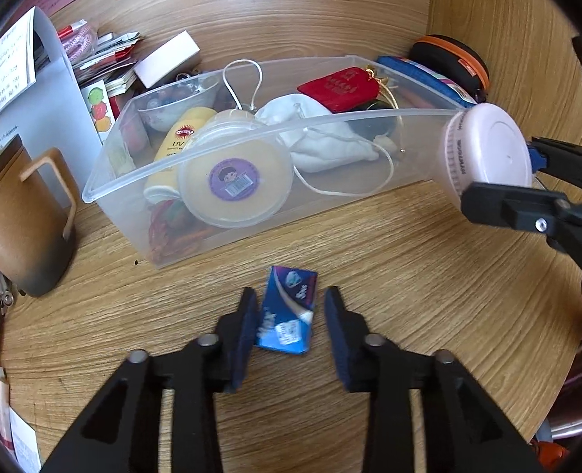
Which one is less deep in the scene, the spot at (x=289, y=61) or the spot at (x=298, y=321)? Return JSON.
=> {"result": "spot at (x=298, y=321)"}
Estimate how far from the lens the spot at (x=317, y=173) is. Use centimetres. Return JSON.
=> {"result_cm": 13}
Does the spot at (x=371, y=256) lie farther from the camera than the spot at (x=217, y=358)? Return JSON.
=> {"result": true}
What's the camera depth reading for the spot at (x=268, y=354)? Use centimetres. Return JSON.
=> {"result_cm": 11}
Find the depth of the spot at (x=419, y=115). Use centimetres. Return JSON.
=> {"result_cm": 12}
